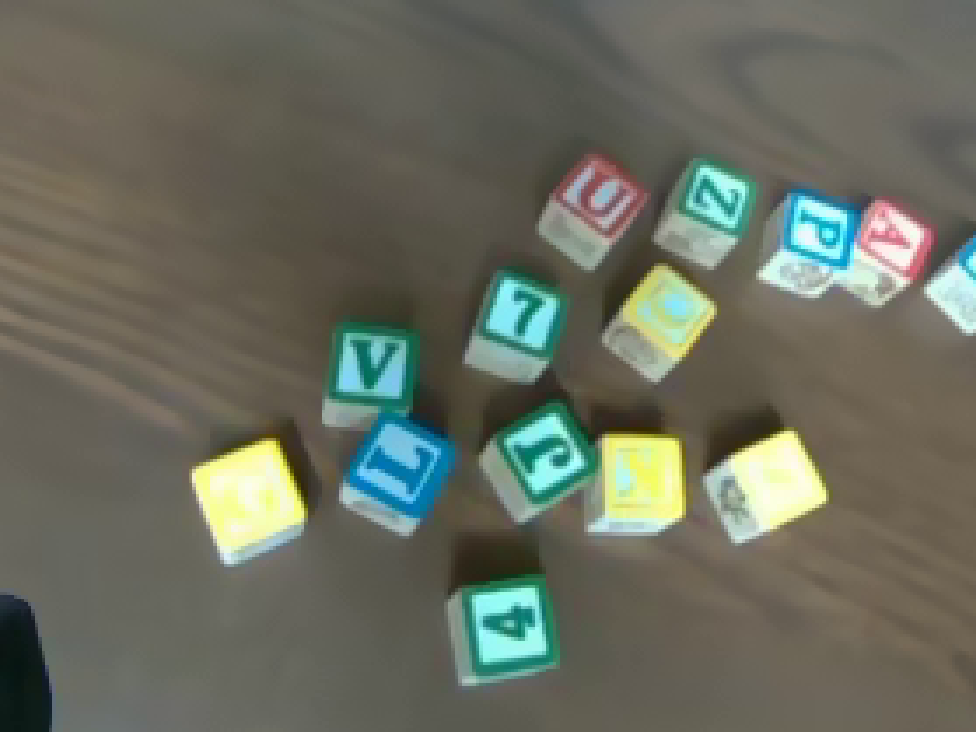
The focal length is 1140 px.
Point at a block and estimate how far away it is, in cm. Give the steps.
Position in the image: (596, 204)
Edge pixels: (561, 247), (622, 171)
Apparent span = √((622 - 561)² + (247 - 171)²) = 97 px
Physical span ≈ 4.0 cm
Depth = focal length × physical span / apparent span = 1140 × 4.0 / 97 = 47.0 cm
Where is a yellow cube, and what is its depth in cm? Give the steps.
Position in the image: (634, 499)
Edge pixels: (634, 436), (634, 534)
Apparent span = 534 - 436 = 98 px
Physical span ≈ 3.5 cm
Depth = focal length × physical span / apparent span = 1140 × 3.5 / 98 = 40.7 cm
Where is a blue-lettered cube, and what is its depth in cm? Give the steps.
Position in the image: (400, 464)
Edge pixels: (375, 519), (422, 425)
Apparent span = √((422 - 375)² + (519 - 425)²) = 105 px
Physical span ≈ 3.6 cm
Depth = focal length × physical span / apparent span = 1140 × 3.6 / 105 = 39.1 cm
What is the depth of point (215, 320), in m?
0.433
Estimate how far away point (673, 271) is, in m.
0.487
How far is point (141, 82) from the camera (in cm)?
46.6
